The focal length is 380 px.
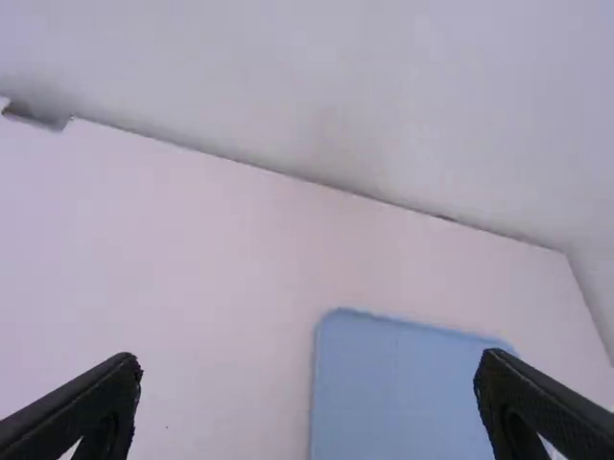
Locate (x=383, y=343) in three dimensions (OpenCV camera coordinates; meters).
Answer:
(0.084, 0.123, 0.423)

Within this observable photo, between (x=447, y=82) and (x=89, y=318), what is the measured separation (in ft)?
1.429

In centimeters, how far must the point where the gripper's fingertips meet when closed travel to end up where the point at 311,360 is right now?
30.8

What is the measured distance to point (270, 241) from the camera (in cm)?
45.5

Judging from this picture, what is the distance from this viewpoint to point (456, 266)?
0.535m

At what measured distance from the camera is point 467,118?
0.447 m

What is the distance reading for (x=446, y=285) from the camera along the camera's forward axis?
1.671 ft

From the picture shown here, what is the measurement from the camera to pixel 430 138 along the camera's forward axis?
0.475 metres

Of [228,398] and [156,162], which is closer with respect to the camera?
[228,398]

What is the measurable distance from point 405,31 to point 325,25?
8.0 cm

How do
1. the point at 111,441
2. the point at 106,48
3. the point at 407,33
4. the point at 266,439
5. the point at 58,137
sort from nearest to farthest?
the point at 111,441, the point at 266,439, the point at 407,33, the point at 106,48, the point at 58,137

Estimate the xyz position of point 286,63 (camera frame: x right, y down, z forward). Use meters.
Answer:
(-0.024, -0.187, 0.409)

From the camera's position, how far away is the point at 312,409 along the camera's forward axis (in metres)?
0.358

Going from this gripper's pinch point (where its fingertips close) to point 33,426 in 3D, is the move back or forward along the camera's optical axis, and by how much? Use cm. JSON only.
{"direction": "back", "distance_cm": 3.5}

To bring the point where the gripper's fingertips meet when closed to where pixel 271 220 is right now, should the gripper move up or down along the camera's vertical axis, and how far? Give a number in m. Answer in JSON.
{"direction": "up", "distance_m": 0.052}

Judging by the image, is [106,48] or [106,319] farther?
[106,48]

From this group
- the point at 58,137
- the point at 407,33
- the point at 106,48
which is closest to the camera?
the point at 407,33

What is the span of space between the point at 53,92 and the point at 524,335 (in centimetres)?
68.4

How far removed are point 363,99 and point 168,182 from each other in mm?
252

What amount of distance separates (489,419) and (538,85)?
1.424 feet

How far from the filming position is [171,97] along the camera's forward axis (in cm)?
45.4

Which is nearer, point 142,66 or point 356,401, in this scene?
point 356,401

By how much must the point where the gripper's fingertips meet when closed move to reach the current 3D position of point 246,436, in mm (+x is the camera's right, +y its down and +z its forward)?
(-55, 143, 234)

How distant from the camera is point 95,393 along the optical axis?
7.5cm

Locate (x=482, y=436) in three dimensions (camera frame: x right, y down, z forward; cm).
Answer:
(18.6, 21.7, 39.9)

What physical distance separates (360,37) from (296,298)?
0.283 m

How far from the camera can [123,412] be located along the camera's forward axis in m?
0.086
